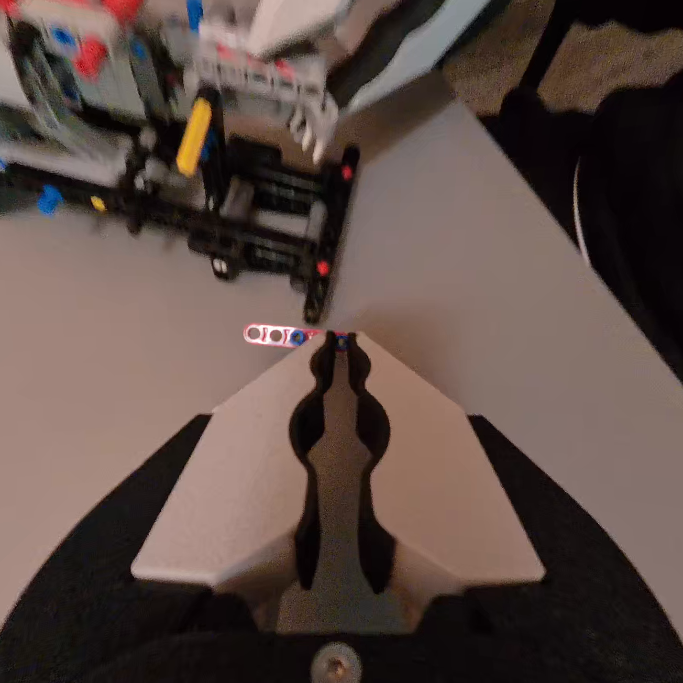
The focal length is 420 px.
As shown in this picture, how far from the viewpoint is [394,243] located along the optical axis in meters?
0.199

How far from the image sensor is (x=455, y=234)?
0.667 ft

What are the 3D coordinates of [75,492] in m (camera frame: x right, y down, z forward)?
(-0.097, 0.055, 0.148)

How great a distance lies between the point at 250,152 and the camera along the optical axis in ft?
0.590

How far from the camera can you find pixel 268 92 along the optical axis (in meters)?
0.139

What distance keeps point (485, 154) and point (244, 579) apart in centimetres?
22.4

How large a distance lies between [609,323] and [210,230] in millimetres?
175

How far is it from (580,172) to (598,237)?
0.191ft

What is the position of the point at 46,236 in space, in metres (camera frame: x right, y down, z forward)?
(-0.127, -0.044, 0.186)

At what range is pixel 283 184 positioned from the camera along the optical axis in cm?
18.1

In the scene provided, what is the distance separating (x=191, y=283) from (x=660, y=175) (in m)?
0.250

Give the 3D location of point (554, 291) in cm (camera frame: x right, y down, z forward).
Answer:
(9.7, -2.2, 19.6)

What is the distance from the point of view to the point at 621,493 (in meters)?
0.163

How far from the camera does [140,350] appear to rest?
17.1 centimetres

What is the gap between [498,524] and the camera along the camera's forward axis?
7.0 cm

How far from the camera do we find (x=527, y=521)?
7.0 cm
